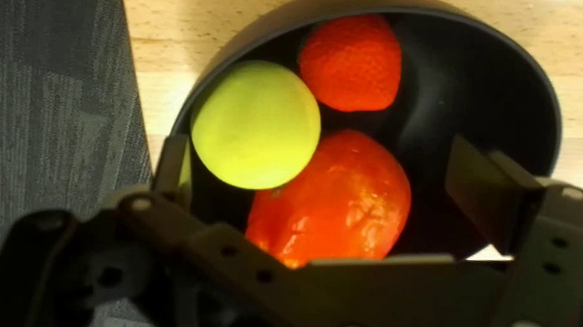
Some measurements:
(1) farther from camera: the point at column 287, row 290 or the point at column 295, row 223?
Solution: point at column 295, row 223
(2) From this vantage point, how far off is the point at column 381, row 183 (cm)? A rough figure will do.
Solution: 23
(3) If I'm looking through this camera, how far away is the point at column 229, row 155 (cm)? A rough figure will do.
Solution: 20
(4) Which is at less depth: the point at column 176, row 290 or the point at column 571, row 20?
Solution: point at column 176, row 290
